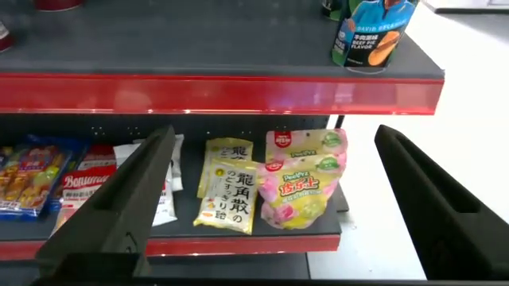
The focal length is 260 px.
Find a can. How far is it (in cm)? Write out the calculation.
Location: (375, 19)
Opposite edges: (338, 25), (400, 38)
Apparent span = sqrt((400 - 338)**2 + (38 - 25)**2) = 63 px
Physical span ~ 6.1 cm
Distance = focal length * physical span / apparent span = 260 * 6.1 / 63 = 25.2 cm
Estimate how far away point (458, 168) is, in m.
1.501
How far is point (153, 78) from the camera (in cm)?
25.9
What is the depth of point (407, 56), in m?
0.297
